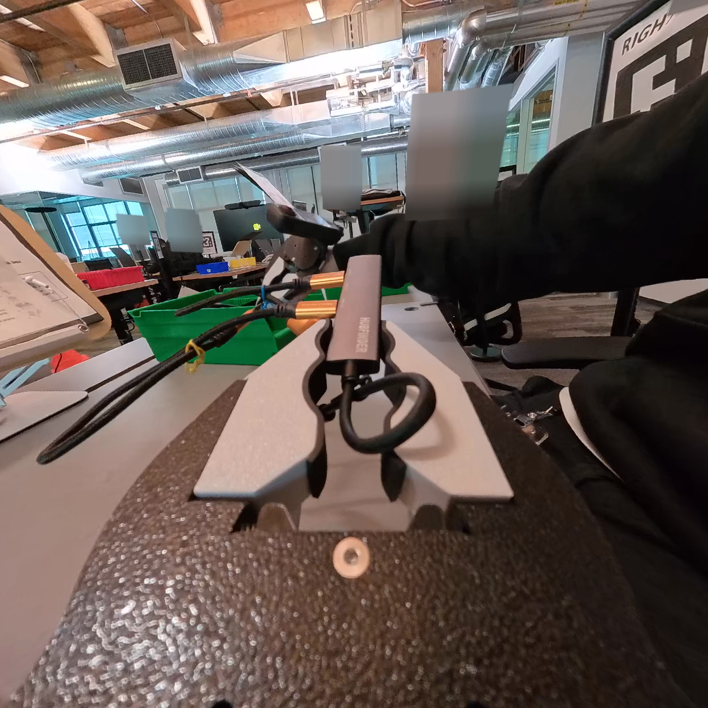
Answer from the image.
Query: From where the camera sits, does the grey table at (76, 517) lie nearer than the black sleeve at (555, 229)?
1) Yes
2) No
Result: 1
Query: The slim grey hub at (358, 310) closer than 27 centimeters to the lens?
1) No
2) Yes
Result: 2
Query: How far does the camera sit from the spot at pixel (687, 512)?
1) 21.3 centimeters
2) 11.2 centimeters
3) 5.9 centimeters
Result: 1
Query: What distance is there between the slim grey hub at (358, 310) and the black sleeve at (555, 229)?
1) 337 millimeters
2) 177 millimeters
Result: 1
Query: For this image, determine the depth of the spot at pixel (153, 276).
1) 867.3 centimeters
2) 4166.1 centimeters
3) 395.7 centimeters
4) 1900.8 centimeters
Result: 3
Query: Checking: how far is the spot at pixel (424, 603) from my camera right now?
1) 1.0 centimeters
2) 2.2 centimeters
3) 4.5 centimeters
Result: 3
